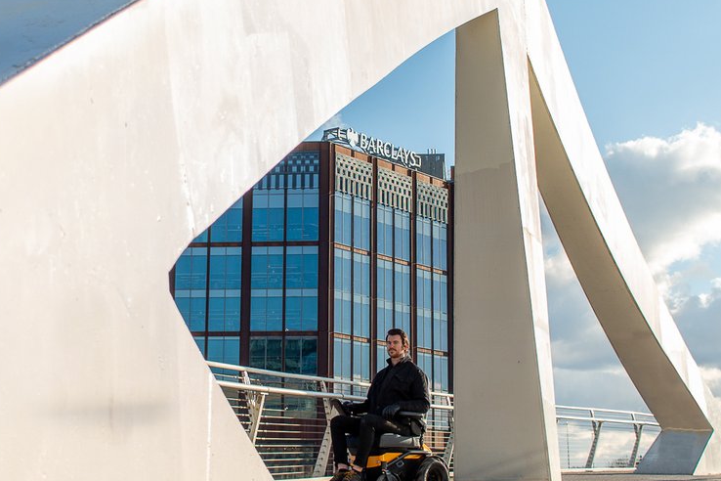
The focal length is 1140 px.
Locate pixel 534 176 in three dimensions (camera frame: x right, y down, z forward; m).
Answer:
(1.76, -0.65, 11.59)

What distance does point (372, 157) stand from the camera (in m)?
50.4

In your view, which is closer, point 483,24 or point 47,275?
point 47,275

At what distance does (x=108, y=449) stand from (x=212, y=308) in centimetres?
4575

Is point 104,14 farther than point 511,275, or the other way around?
point 511,275

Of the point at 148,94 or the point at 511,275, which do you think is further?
the point at 511,275

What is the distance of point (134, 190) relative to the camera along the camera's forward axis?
127 inches

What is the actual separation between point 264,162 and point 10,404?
1.95 meters

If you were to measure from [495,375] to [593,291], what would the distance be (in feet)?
19.2

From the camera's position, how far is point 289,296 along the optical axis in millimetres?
48095

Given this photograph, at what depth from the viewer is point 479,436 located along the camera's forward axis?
35.4 feet

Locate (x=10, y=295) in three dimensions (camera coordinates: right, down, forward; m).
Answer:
(-0.81, 0.13, 2.63)

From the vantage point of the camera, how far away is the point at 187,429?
3.30 m

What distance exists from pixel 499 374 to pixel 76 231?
8.22 m

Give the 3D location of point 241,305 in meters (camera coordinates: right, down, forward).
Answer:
(-5.03, 2.75, 48.26)

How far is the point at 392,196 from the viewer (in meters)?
51.6

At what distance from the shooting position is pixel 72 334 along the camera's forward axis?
283 centimetres

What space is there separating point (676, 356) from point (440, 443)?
2218 centimetres

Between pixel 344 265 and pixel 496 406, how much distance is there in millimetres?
37818

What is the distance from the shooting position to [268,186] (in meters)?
48.8

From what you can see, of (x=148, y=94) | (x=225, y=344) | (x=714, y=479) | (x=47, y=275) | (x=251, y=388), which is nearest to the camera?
(x=47, y=275)

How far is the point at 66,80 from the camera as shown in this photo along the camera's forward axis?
294 cm

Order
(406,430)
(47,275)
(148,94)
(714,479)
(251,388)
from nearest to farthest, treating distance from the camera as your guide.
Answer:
1. (47,275)
2. (148,94)
3. (406,430)
4. (251,388)
5. (714,479)
